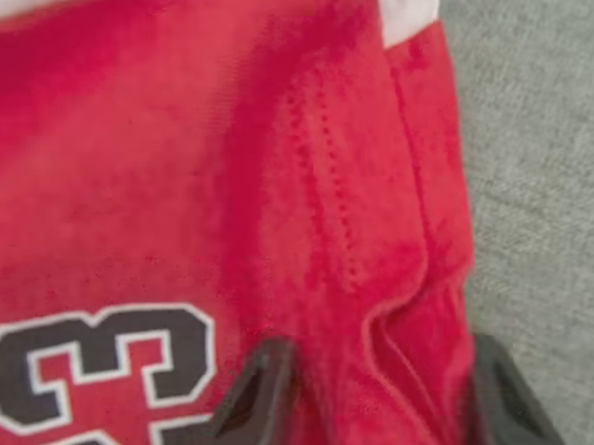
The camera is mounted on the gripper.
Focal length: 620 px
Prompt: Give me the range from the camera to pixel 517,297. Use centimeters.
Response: 10.5

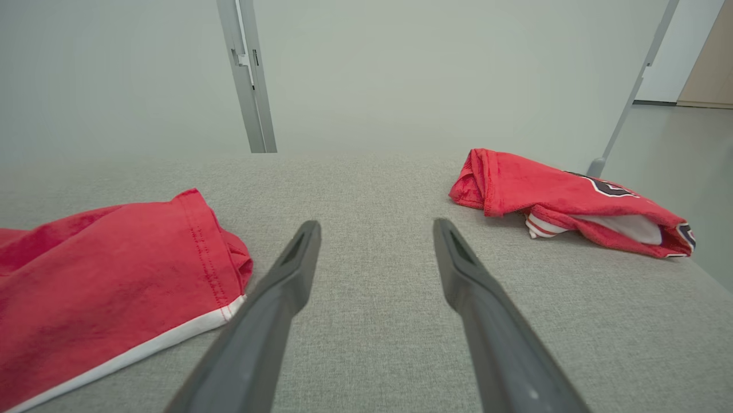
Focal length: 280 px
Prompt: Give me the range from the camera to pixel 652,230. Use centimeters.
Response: 27.2

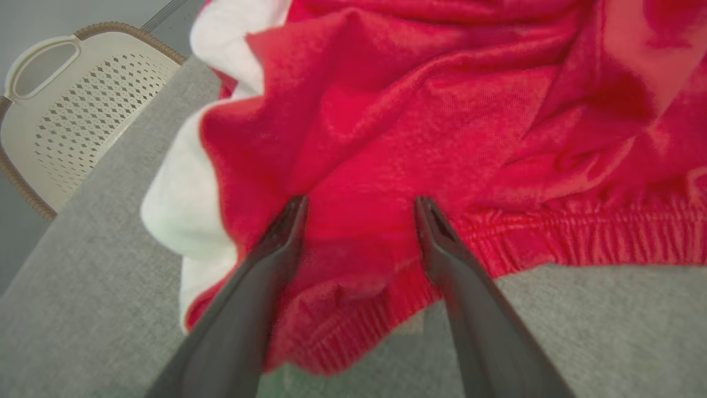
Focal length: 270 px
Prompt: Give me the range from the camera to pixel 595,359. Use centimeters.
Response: 7.7

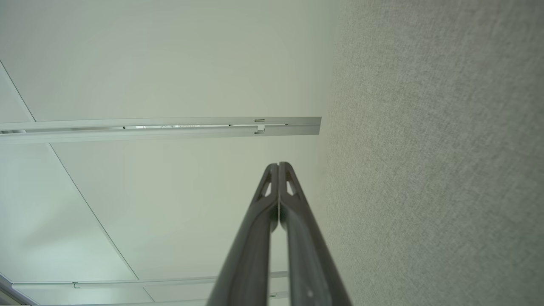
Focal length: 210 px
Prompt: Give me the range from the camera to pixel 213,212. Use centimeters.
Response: 95.3

